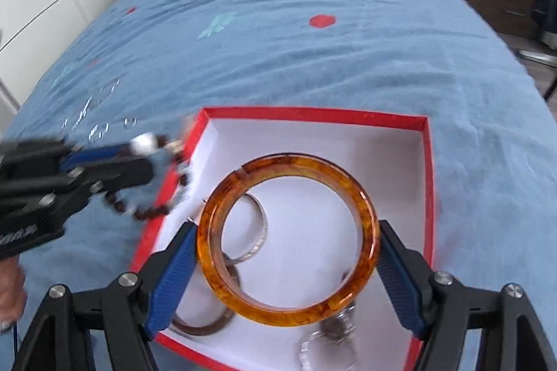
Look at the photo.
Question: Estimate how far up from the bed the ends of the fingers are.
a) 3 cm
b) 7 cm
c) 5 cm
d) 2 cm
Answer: b

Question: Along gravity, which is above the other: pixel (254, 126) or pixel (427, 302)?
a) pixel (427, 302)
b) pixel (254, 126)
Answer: a

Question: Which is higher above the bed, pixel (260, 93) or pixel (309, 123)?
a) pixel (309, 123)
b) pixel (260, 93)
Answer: a

